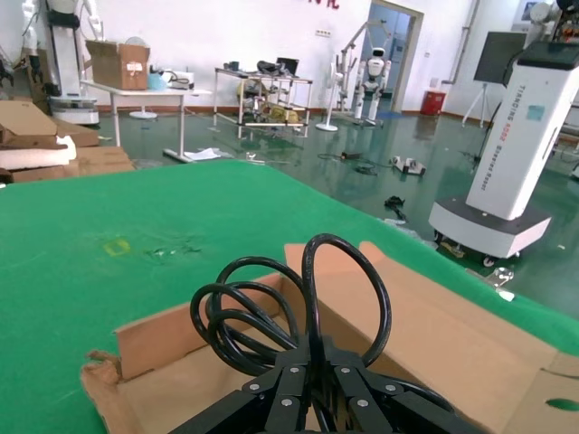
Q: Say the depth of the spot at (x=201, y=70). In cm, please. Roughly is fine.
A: 478
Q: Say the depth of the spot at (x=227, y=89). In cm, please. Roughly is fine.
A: 513
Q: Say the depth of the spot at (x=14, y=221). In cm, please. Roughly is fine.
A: 51
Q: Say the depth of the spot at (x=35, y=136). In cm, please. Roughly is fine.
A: 170
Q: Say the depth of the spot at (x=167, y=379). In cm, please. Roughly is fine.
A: 31
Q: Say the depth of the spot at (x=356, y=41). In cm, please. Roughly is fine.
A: 573
